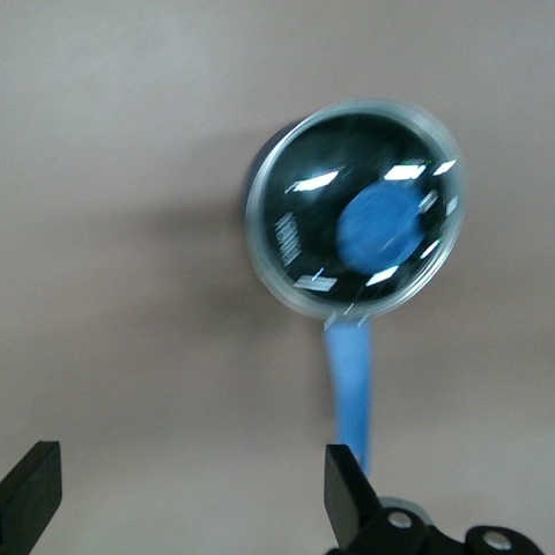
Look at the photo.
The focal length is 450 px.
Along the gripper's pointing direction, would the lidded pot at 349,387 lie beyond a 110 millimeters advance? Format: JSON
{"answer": true}
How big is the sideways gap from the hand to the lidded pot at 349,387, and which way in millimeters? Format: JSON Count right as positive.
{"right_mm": 125}
